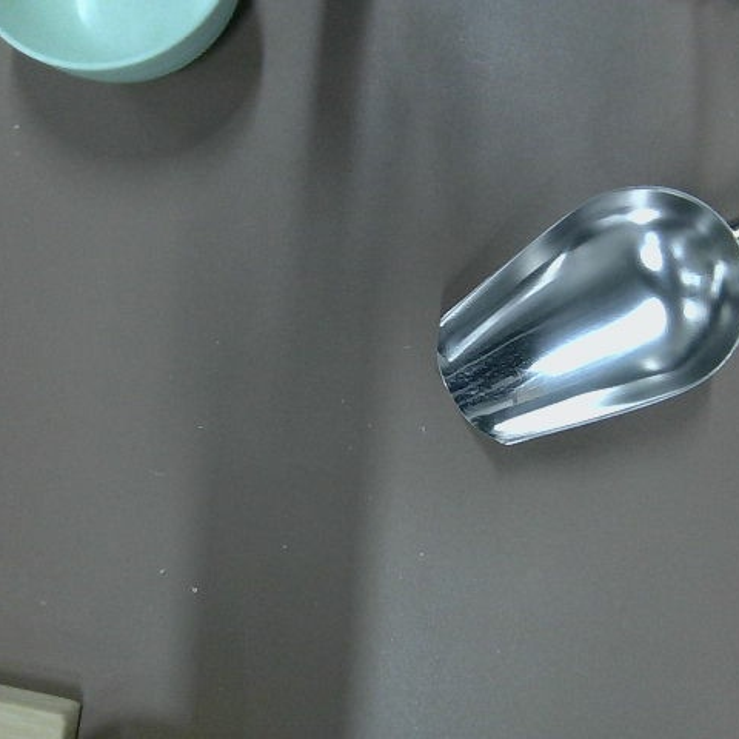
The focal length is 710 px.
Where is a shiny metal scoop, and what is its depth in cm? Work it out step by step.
Pixel: (622, 307)
Opposite edges: (654, 186), (711, 375)
Size in pixels = sqrt((711 - 654)^2 + (375 - 186)^2) = 197 px
Physical size ≈ 9.0 cm
Distance from the camera = focal length * physical size / size in pixels = 710 * 9.0 / 197 = 32.4 cm
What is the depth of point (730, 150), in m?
0.362
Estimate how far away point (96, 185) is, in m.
0.375
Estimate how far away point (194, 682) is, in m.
0.363
